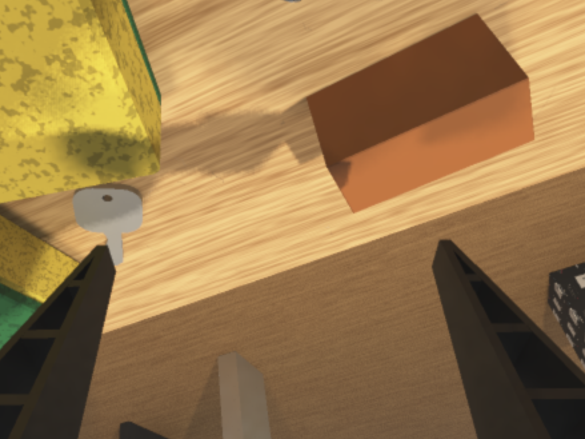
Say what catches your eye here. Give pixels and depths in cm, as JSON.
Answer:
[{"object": "key", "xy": [109, 212], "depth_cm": 20.2}, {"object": "block", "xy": [423, 114], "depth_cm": 15.0}, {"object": "sponge", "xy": [5, 83], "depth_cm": 11.5}]

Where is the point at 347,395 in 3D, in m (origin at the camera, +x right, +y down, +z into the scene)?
(0.249, 0.810, 2.304)

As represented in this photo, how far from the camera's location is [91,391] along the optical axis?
1.882 meters

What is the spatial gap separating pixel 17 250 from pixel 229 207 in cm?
8.8

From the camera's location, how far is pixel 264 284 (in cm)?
150.0

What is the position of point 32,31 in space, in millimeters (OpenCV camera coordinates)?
(-57, -41, 107)

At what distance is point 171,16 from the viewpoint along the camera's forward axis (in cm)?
14.8

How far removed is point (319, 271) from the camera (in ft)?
4.889

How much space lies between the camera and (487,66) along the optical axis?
150 millimetres

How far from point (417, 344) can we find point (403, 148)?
1962 mm

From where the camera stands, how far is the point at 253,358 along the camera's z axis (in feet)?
6.129

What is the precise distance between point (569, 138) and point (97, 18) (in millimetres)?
193

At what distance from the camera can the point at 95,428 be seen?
85.69 inches

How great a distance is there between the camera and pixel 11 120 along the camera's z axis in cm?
12.2
